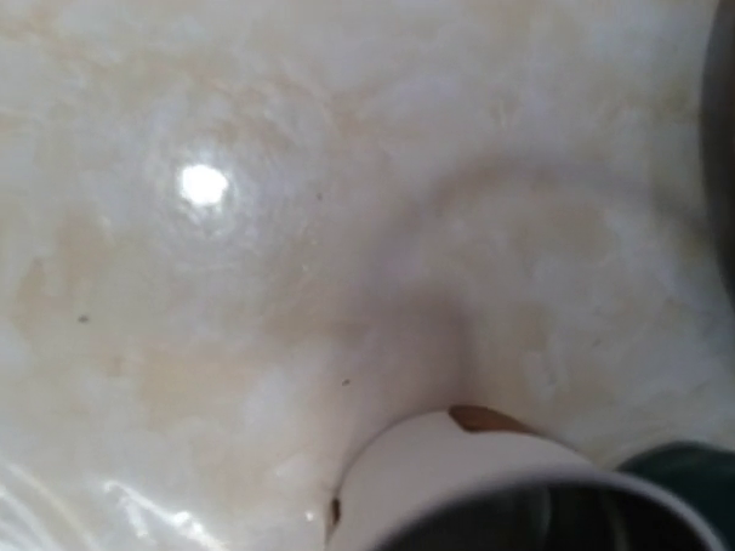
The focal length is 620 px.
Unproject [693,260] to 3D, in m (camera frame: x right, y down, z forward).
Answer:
(0.101, -0.005, 0.179)

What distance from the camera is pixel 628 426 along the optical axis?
17.8 cm

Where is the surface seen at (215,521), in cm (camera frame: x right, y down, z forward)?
(-4.3, 6.9, 16.5)

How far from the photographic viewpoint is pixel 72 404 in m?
0.160

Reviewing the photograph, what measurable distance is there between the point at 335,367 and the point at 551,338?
63 mm

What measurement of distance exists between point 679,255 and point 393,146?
0.094 metres

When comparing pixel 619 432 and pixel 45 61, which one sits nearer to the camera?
pixel 45 61

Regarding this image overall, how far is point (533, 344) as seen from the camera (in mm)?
174

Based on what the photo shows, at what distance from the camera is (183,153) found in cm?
16.1

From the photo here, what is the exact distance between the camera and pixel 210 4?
160 mm

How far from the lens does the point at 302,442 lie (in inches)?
6.58

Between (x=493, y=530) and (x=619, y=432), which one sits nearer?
(x=493, y=530)

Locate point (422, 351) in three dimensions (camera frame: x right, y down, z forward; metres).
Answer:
(0.015, 0.021, 0.170)

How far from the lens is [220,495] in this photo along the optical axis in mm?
165

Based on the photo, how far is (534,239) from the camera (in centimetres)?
17.3

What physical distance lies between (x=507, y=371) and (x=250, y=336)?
0.073m

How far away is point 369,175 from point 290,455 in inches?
3.16

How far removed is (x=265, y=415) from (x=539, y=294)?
0.276 ft

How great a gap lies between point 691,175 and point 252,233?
13.4cm

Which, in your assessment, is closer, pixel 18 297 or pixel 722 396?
pixel 18 297

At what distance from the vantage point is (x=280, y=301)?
166 mm
